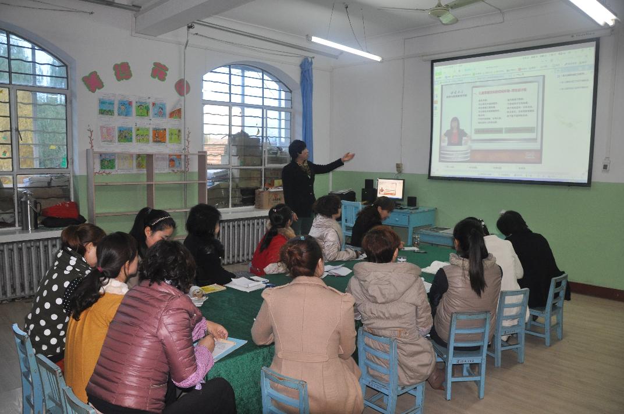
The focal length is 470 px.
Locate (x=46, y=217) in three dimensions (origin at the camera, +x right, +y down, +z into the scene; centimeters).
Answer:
(-292, 11, 515)

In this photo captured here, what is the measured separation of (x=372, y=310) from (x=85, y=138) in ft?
13.9

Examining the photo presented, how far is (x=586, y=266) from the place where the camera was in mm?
5441

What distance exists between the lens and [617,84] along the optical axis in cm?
511

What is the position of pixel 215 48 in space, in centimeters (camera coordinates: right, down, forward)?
(-131, -216, 638)

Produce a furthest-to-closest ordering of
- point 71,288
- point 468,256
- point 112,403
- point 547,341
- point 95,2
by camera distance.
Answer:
1. point 95,2
2. point 547,341
3. point 468,256
4. point 71,288
5. point 112,403

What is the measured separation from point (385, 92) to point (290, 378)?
603 cm

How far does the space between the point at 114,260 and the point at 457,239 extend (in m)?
2.03

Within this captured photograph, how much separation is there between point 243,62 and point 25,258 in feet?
12.7

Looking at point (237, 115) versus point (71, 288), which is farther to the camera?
point (237, 115)

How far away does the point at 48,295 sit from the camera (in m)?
2.34

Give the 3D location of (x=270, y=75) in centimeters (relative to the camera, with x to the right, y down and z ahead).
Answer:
(-67, -211, 748)

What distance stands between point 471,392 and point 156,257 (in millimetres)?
2408

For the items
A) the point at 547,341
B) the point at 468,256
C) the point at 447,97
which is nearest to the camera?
the point at 468,256

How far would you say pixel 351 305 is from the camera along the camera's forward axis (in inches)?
79.1

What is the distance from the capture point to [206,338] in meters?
2.10

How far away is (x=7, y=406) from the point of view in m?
2.98

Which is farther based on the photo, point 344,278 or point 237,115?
point 237,115

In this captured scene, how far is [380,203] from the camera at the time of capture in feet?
14.9

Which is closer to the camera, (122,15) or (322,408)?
(322,408)

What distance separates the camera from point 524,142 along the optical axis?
5.78m

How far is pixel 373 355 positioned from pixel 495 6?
4.82m

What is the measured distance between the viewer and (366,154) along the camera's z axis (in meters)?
7.59
